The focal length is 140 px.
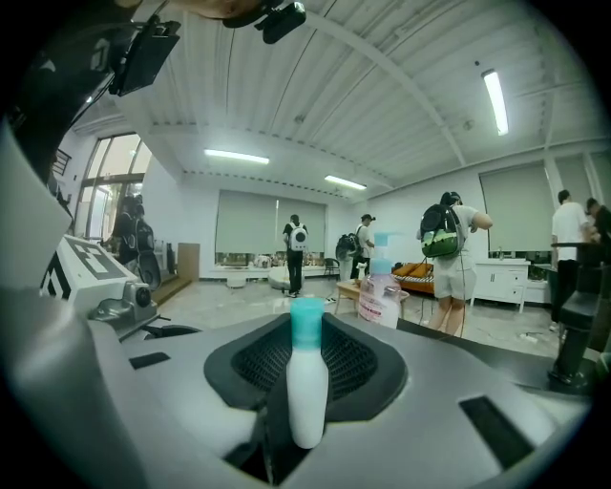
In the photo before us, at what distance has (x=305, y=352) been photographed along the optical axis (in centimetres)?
9.4

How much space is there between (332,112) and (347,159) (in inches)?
50.81

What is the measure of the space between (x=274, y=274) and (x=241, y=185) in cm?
266.9

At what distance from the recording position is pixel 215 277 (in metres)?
3.46

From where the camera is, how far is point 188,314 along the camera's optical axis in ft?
5.40

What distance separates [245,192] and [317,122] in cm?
285.3

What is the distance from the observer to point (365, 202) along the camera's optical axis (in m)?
4.55

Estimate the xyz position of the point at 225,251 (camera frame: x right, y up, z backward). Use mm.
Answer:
(-2275, -206, -3743)

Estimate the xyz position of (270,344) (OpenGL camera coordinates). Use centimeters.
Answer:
(-2.2, -6.0, -7.5)

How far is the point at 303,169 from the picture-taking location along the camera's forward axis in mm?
3323

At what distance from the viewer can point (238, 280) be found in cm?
311.3

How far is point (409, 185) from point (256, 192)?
13.873 ft

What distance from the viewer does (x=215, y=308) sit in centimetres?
201.3

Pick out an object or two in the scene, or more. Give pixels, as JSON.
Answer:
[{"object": "bottle", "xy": [307, 383]}]

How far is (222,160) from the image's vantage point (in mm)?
2776

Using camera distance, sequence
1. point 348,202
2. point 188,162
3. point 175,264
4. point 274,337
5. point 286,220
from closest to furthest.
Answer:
point 274,337 < point 188,162 < point 175,264 < point 286,220 < point 348,202

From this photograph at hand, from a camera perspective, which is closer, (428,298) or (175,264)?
(428,298)
